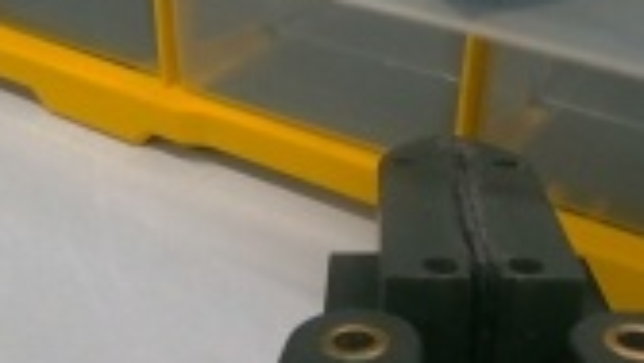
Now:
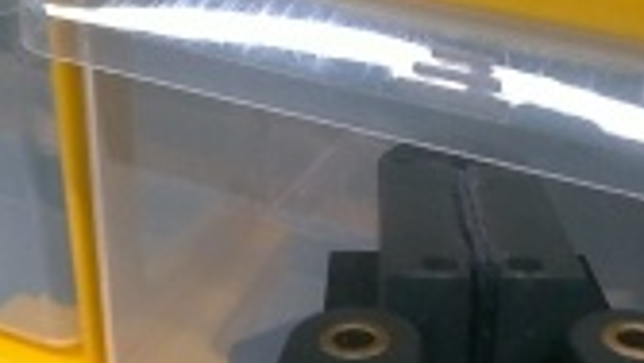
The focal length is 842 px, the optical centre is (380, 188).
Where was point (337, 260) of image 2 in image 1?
on the gripper
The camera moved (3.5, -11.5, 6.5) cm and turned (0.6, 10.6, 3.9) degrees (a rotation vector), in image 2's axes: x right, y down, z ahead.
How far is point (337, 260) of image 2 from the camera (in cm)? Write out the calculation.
Same point in image 1: it moves with the camera, so can't triangulate
Estimated depth ≈ 9.8 cm
